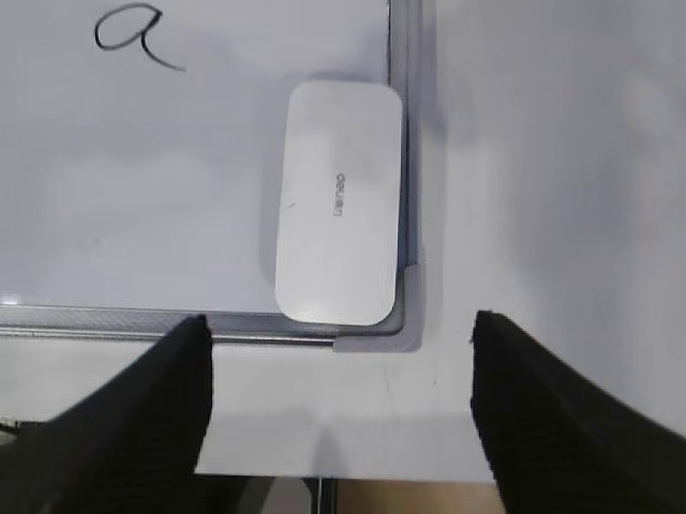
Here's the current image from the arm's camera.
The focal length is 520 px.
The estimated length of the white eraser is 5.1 in.
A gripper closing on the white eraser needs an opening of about 2.4 in.
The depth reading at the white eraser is 10.4 in.
